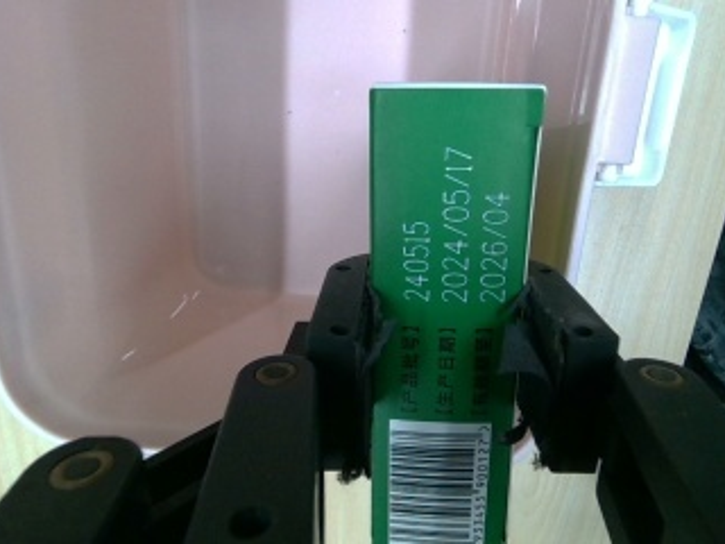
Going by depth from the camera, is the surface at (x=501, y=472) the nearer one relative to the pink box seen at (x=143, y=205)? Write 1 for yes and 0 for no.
1
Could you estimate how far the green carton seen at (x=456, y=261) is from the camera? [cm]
8.8 cm
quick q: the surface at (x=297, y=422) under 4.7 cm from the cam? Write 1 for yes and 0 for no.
0
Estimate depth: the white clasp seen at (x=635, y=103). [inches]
4.3 in
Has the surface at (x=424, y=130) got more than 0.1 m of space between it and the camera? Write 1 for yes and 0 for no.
0
